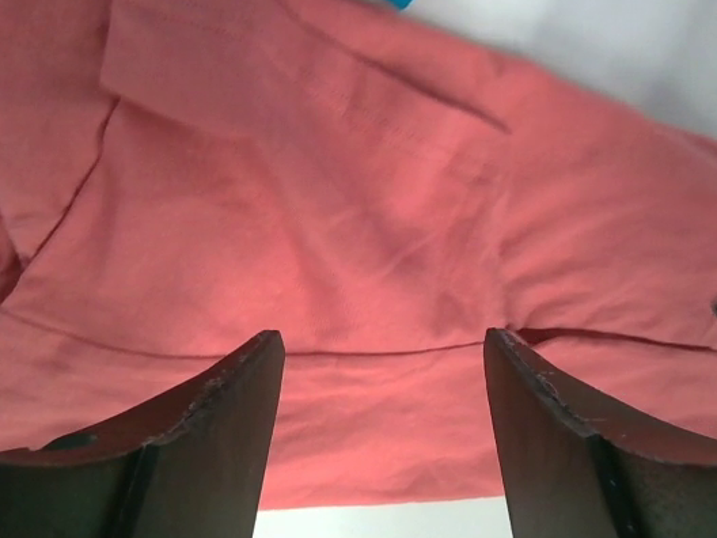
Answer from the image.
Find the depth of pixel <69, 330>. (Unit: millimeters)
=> Roughly 202 millimeters
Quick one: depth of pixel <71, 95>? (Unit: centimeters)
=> Roughly 17.8 centimeters
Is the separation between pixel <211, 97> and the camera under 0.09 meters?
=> No
